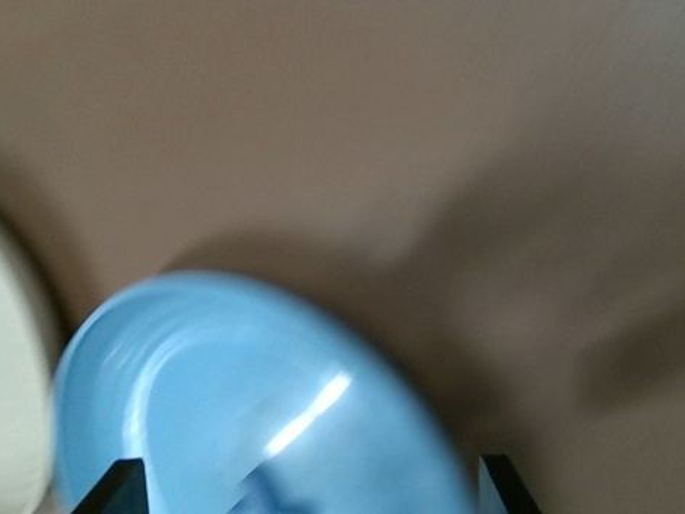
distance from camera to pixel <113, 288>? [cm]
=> 25.2cm
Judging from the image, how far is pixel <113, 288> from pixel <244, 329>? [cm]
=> 7.8cm
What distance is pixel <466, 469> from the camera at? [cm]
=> 19.0cm
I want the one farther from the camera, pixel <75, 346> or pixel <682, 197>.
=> pixel <75, 346>
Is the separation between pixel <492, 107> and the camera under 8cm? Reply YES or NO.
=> NO
